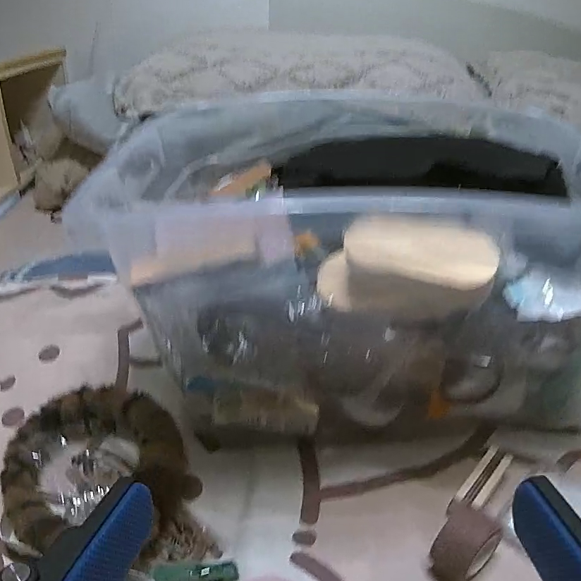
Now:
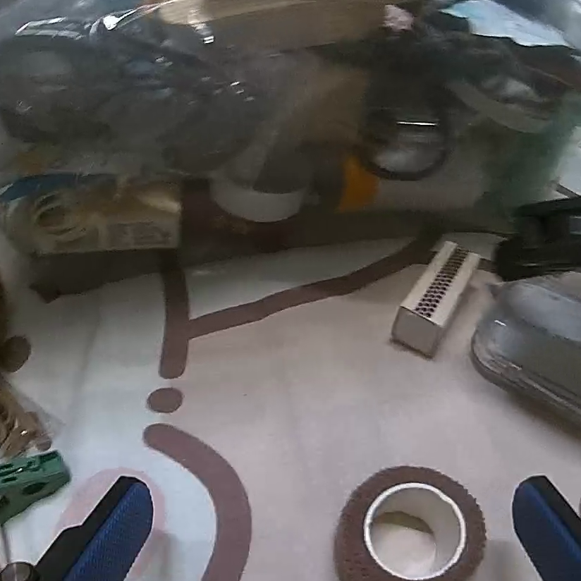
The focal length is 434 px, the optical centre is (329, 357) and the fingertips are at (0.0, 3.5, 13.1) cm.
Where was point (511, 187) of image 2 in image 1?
[544, 395]
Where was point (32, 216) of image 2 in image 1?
[215, 402]
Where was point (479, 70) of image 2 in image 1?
[523, 336]
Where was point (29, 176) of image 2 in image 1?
[218, 379]
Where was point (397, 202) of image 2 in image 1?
[462, 413]
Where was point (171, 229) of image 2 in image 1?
[311, 424]
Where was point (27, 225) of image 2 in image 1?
[209, 404]
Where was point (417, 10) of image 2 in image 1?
[484, 298]
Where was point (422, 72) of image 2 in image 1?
[485, 339]
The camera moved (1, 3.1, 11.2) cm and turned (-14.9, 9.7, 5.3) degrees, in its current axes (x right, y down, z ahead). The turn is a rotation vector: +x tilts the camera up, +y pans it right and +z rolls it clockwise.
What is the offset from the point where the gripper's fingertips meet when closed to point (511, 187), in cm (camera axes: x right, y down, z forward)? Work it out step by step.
In image 1: (544, 395)
Lens distortion: too large to triangulate
Estimated depth ≈ 21.9 cm
Right of the camera ≈ 10.4 cm
Down from the camera ≈ -9.8 cm
From the fingertips = (right, down, depth) - fingertips = (10.4, -9.8, 21.9) - (0.0, 3.5, 13.1) = (10.4, -13.3, 8.8) cm
If I closed now, would that point be between the fingertips? no
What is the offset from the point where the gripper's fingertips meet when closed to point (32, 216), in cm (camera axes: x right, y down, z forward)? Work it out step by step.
In image 1: (215, 402)
Lens distortion: too large to triangulate
Estimated depth ≈ 15.5 cm
Right of the camera ≈ -13.4 cm
Down from the camera ≈ -6.4 cm
From the fingertips = (right, down, depth) - fingertips = (-13.4, -6.4, 15.5) - (0.0, 3.5, 13.1) = (-13.4, -9.9, 2.4) cm
If I closed now, would that point be between the fingertips? no
